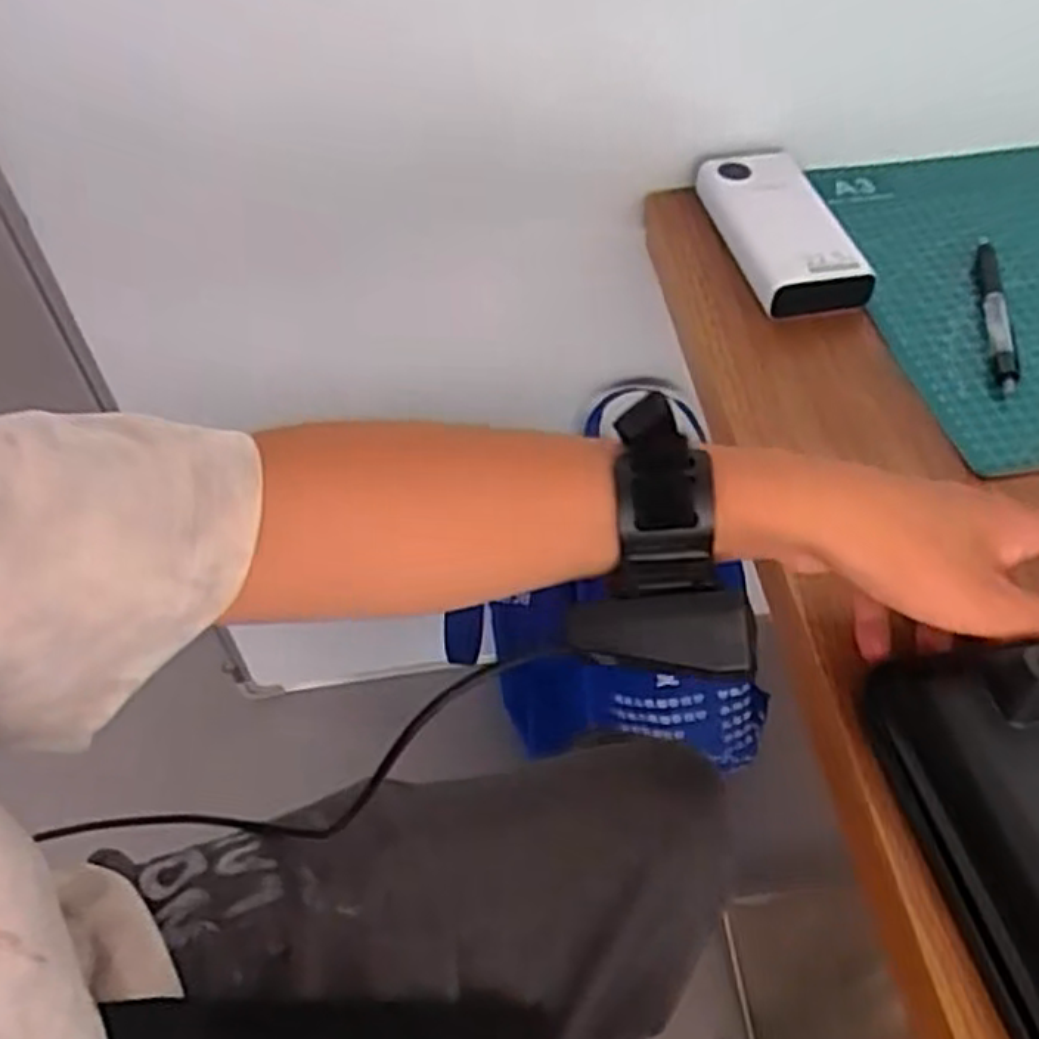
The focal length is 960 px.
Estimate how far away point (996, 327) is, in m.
0.560
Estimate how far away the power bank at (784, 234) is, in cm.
61.4
